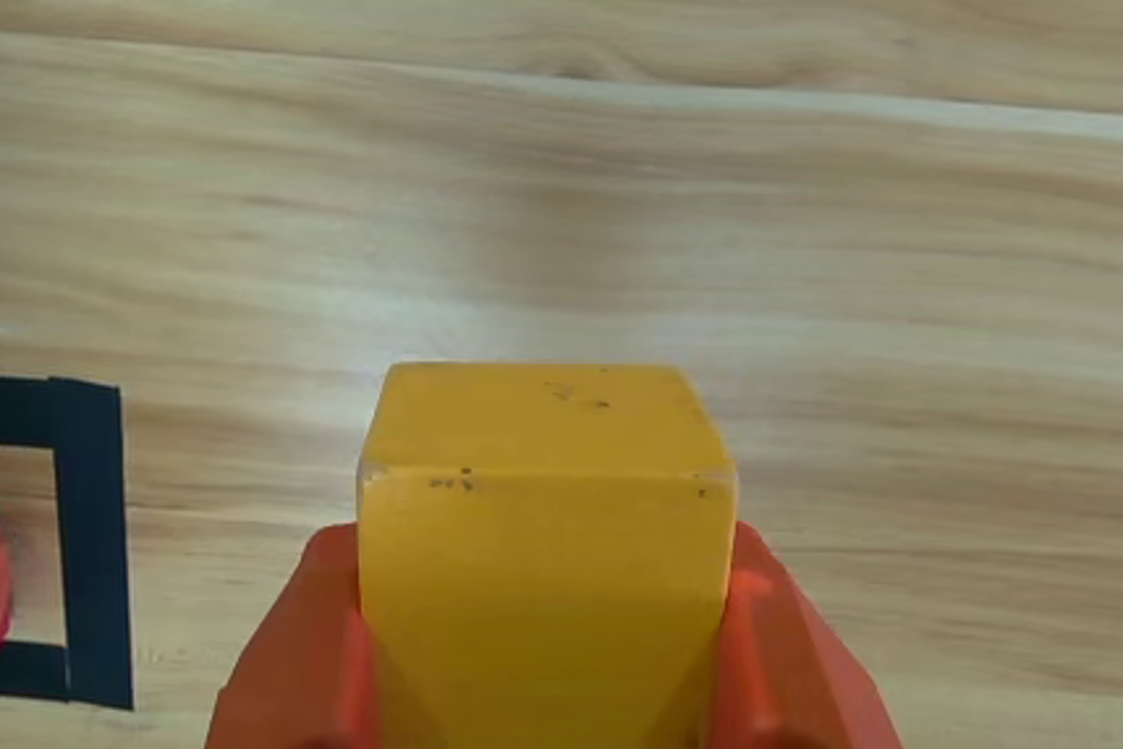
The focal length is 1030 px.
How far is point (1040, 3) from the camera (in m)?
0.239
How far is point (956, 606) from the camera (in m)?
0.292
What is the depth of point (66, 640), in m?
0.309
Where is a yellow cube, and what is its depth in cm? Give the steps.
Position in the image: (545, 506)
Endpoints: (359, 566), (726, 566)
Size in pixels = 726 - 359 = 367 px
Physical size ≈ 4.1 cm
Depth = focal length × physical size / size in pixels = 1030 × 4.1 / 367 = 11.5 cm
